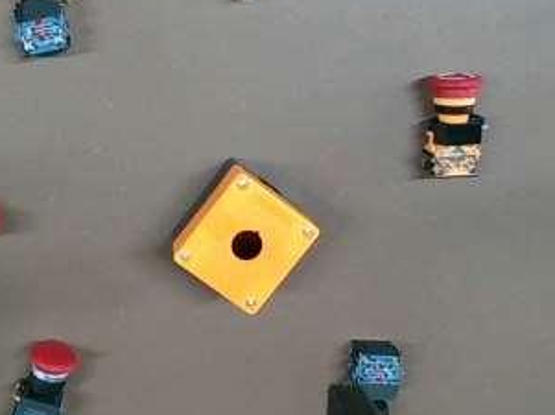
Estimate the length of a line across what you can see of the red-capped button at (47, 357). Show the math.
True size: about 3.7 cm
Opposite edges: (30, 357), (78, 357)
Apparent size = 78 - 30 = 48 px
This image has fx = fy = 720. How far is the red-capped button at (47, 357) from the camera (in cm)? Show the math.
Depth = focal length * true size / apparent size = 720 * 3.7 / 48 = 55.5 cm
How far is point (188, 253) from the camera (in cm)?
48.8
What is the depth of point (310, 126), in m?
0.54
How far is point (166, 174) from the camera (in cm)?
54.2
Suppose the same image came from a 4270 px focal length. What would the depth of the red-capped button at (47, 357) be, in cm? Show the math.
Depth = focal length * true size / apparent size = 4270 * 3.7 / 48 = 329.1 cm
